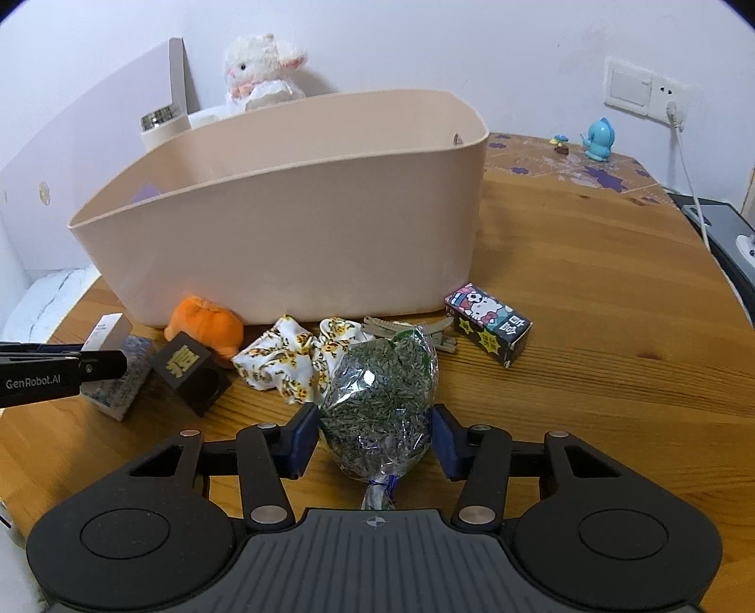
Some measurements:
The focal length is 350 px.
Q: Verify: width of the cartoon-printed carton > 0.01 m? Answer yes or no.
A: Yes.
Q: What distance is the round-edged wooden table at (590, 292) from the camera at, in m? Round it. Just the number.
A: 0.24
